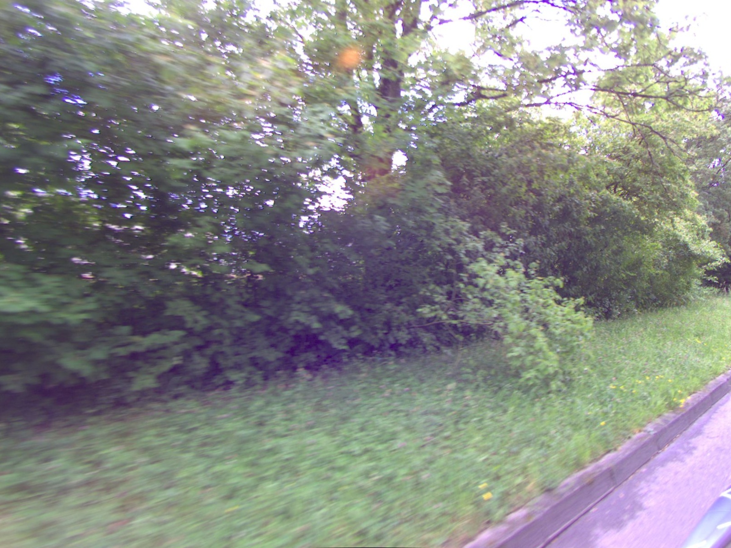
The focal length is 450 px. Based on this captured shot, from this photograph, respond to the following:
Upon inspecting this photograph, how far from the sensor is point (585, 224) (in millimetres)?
8987

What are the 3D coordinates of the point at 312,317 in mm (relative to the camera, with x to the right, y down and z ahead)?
(-586, 455, 5006)

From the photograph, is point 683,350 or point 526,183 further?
point 526,183

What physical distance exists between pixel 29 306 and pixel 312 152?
7.33 ft

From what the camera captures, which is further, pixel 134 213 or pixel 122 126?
pixel 134 213

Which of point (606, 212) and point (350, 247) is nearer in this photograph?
point (350, 247)

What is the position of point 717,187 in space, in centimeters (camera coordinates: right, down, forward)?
(1691, -398, 2149)

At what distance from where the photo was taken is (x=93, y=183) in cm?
409

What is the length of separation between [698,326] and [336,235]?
781 centimetres

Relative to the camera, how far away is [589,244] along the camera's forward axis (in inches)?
392

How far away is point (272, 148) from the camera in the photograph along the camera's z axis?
3632mm

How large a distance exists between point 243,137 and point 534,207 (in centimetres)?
632

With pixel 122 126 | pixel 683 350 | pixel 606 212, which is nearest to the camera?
pixel 122 126

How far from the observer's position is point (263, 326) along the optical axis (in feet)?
17.5

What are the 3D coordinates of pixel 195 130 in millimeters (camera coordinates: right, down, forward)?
(-1106, -901, 2966)

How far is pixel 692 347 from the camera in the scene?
6.96 metres

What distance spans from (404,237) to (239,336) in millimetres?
3924

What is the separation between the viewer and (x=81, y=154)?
3.55 m

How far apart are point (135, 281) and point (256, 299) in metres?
1.65

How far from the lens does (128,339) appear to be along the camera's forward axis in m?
4.70

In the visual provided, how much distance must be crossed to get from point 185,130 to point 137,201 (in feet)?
5.49

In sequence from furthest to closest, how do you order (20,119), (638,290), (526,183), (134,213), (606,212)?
(638,290), (606,212), (526,183), (134,213), (20,119)

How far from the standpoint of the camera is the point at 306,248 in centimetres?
610
